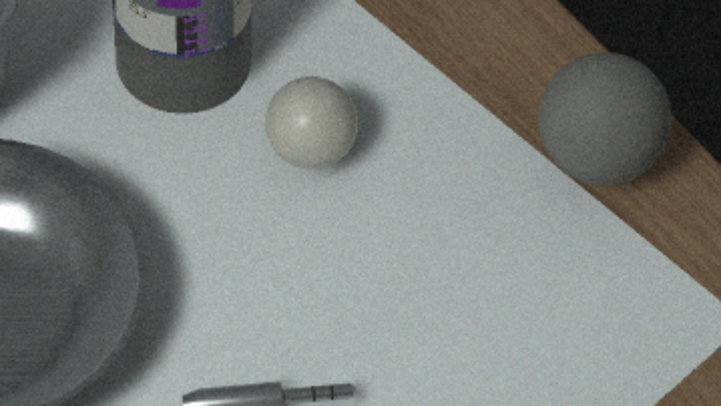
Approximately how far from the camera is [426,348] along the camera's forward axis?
1105 millimetres

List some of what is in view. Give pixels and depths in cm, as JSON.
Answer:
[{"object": "ball", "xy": [605, 119], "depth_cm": 111.3}]

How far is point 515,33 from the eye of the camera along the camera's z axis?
47.45 inches

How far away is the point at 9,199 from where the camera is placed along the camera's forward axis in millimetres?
1122

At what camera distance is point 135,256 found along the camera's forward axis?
1.087 m

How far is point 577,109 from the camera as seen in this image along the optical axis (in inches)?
43.97
